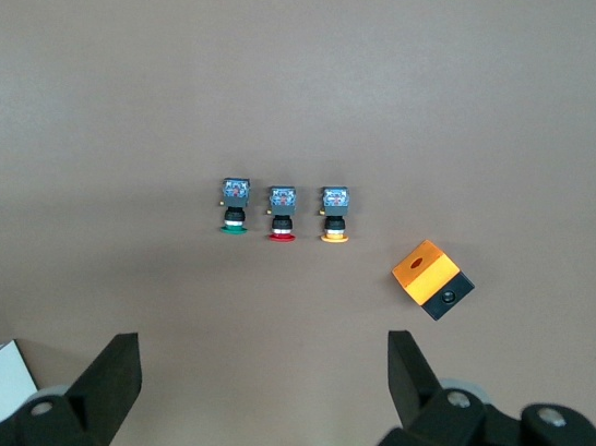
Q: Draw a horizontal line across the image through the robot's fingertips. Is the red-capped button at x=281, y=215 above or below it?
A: Above
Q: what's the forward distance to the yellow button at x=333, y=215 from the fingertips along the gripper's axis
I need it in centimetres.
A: About 43.3 centimetres
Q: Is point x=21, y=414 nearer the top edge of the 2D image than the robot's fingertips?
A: No
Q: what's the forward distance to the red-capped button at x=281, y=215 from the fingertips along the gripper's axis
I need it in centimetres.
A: About 43.9 centimetres
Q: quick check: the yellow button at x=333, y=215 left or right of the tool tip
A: Right
